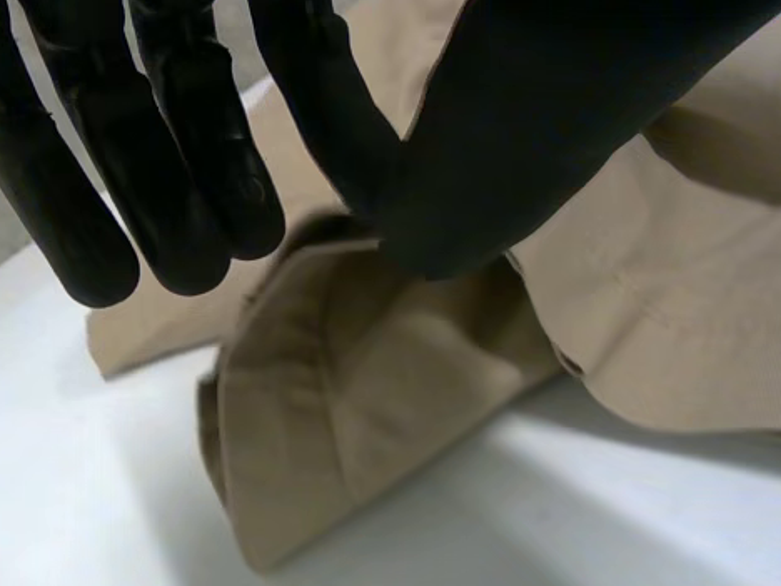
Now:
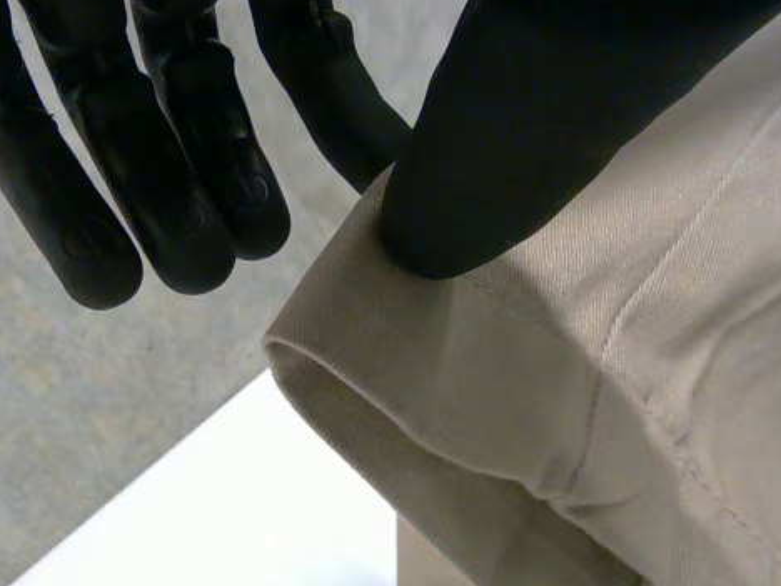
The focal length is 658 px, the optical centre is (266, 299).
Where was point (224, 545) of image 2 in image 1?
[15, 328]
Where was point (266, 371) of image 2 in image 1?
hidden
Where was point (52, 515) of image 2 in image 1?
out of view
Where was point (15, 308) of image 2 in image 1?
out of view
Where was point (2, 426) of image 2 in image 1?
out of view
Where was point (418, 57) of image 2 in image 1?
out of view
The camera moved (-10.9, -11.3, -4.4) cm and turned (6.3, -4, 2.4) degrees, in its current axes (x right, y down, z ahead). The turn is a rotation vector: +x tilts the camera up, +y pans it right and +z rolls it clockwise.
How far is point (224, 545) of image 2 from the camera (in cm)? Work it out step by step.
In image 1: (15, 328)
Lens distortion: small
Without the rotation = (15, 328) rotated by (-6.3, 4, -2.4) degrees = (67, 409)
Parallax in x = 67 - 224 = -157 px
Pixels from centre = 67 - 266 = -199 px
Depth = (focal length * move right - pixels from centre * move ahead) / parallax = (658 * (-10.9) - (-199) * (-4.4)) / (-157) = (-7172.2 - 875.6) / (-157) = -8047.8 / (-157) = 51.3 cm
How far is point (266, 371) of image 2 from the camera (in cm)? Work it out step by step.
In image 1: hidden, so can't triangulate
Estimated depth ≈ 72.3 cm
